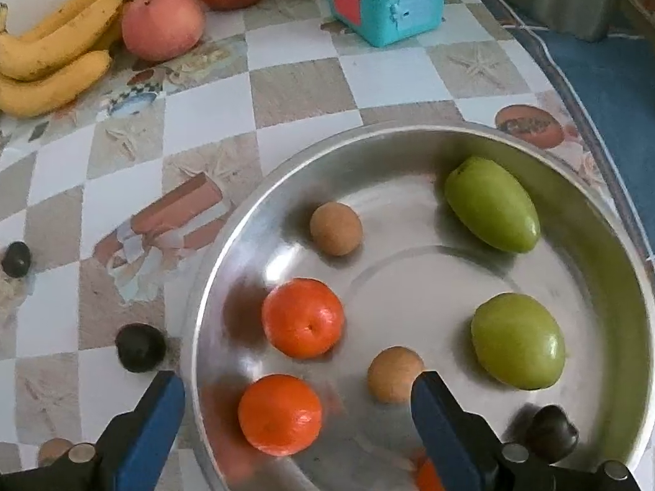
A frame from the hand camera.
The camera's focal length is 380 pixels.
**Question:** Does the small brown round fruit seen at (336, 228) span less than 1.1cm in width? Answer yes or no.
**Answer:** No.

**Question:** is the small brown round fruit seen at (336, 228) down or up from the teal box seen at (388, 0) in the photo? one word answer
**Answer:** down

